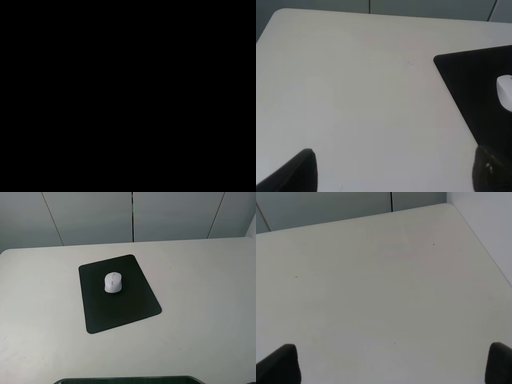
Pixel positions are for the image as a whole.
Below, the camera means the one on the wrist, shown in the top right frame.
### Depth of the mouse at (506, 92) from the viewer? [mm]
425 millimeters.

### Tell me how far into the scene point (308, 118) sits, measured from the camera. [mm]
386 millimeters.

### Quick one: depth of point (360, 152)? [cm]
35 centimeters.

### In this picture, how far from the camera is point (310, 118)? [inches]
15 inches.

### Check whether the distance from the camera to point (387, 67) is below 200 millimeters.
No.

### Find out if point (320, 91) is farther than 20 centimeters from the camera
Yes.

